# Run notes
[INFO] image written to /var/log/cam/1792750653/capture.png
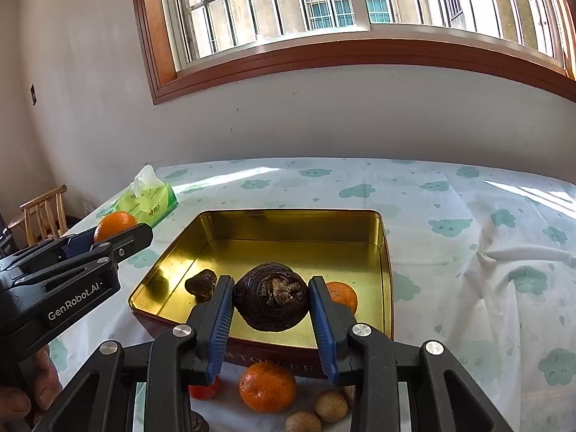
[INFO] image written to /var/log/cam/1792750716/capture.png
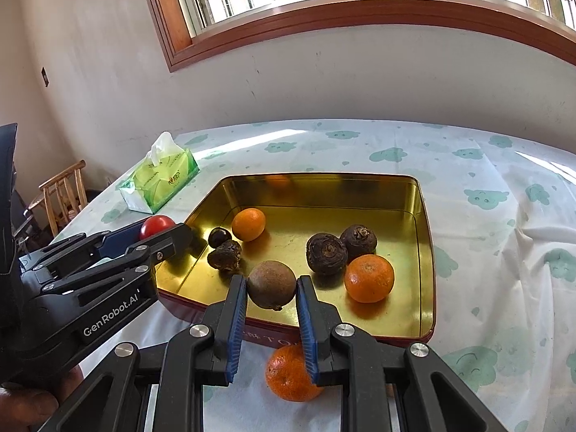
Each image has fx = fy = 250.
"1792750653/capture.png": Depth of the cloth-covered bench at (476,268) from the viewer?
roughly 19.8 centimetres

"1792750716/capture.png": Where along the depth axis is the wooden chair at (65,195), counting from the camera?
roughly 100.9 centimetres

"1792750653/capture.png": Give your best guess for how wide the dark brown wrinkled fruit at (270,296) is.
roughly 3.3 centimetres

